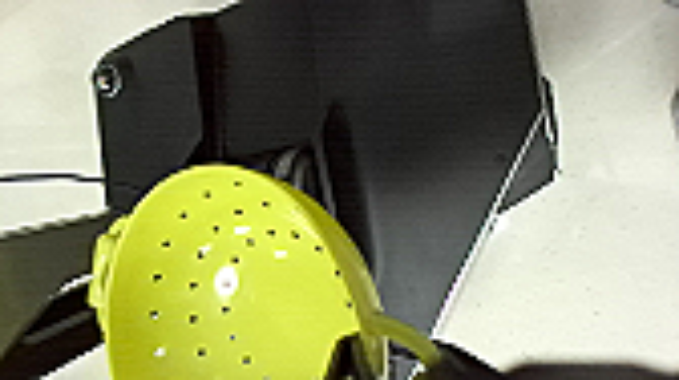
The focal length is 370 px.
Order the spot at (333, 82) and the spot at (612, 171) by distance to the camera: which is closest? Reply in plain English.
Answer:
The spot at (333, 82).
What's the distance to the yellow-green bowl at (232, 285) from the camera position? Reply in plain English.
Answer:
About 18.3 cm from the camera.
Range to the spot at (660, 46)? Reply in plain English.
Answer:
The spot at (660, 46) sits about 55.1 cm away.
